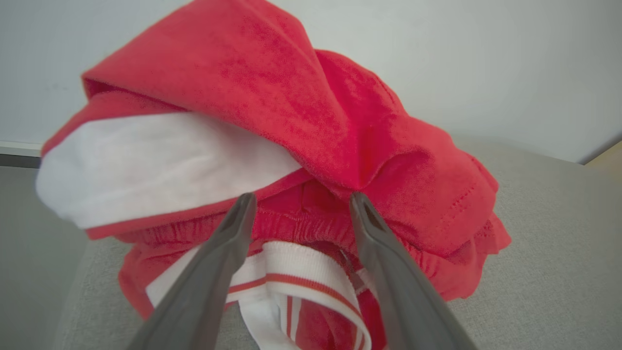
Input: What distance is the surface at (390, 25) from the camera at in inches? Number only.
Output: 13.7
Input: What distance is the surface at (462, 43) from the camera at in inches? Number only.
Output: 14.7
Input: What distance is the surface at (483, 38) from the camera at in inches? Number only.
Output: 14.4
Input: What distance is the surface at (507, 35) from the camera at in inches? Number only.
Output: 14.2
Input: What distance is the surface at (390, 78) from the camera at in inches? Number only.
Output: 16.3
